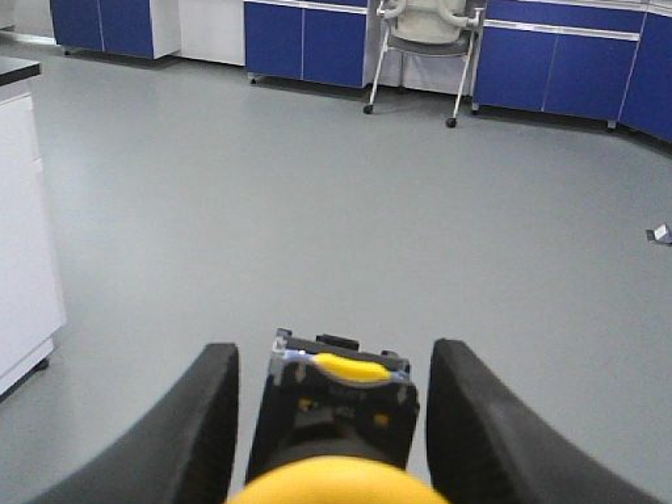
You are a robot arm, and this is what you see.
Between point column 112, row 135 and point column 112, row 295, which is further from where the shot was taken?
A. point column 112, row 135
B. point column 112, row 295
A
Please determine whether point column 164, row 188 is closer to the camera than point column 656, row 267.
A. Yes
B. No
B
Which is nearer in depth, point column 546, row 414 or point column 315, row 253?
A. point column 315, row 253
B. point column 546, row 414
B
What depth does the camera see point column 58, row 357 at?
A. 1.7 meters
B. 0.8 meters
A
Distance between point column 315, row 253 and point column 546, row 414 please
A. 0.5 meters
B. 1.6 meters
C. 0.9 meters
C
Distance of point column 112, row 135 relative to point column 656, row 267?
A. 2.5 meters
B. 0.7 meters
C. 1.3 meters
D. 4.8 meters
A
